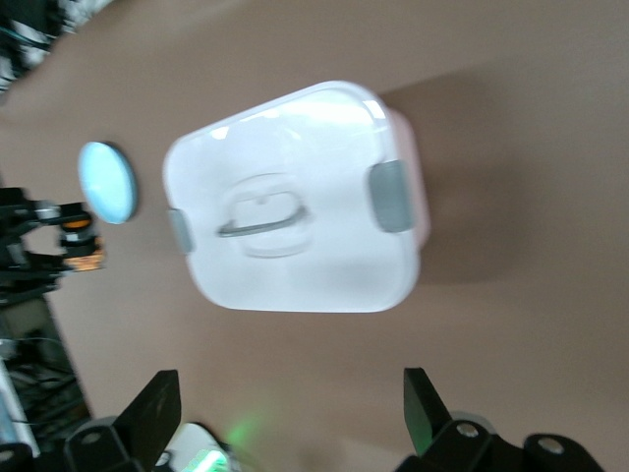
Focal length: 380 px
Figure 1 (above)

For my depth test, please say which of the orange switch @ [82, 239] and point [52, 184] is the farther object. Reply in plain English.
Point [52, 184], by depth.
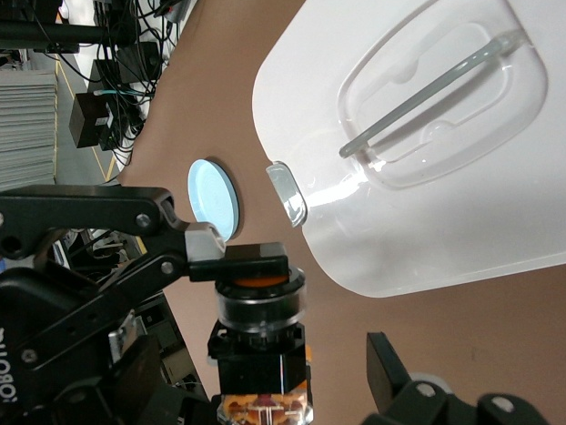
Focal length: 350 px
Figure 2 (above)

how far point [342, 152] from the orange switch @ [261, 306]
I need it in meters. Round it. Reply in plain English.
The distance is about 0.12 meters.
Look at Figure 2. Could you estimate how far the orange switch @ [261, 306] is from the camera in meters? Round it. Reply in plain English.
About 0.18 meters.
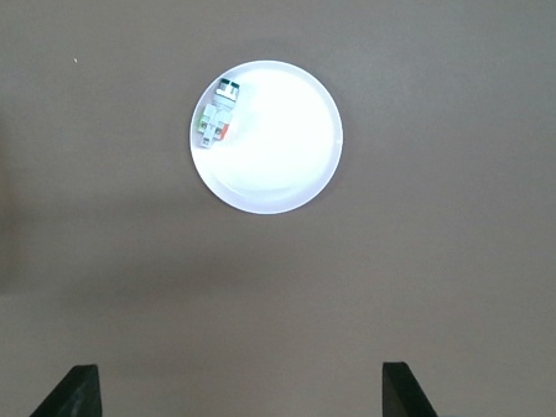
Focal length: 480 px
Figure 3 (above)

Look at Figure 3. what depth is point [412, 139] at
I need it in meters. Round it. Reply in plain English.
Maybe 0.60 meters.
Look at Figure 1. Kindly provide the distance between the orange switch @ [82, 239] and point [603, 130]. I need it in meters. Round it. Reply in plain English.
Around 0.57 meters, point to point.
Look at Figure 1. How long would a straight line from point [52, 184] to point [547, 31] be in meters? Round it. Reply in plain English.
approx 1.16 meters
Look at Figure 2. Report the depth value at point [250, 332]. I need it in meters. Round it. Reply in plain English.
Around 0.19 meters.
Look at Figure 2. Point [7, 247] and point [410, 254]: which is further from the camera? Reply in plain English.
Point [410, 254] is the more distant one.
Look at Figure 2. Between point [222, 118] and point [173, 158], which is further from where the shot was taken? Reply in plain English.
It's point [173, 158].
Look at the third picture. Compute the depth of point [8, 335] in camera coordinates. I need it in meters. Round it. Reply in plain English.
I'd estimate 0.63 meters.
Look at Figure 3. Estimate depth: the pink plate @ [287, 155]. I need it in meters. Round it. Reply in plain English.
It's 0.59 meters away.
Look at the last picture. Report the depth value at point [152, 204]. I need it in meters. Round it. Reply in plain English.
Its depth is about 0.61 meters.
